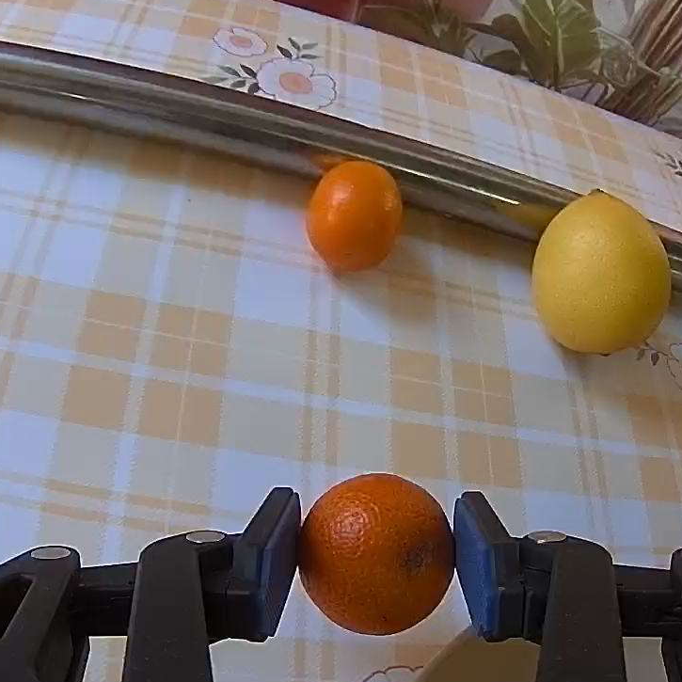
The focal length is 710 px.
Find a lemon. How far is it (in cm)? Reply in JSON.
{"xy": [601, 273], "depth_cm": 24.7}
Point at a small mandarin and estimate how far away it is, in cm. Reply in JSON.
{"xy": [353, 216], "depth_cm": 24.2}
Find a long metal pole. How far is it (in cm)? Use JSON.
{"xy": [160, 111], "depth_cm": 24.9}
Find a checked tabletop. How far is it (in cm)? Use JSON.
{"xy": [103, 343], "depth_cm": 21.2}
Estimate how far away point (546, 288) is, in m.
0.262
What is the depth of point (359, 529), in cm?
13.1
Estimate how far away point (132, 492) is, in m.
0.191
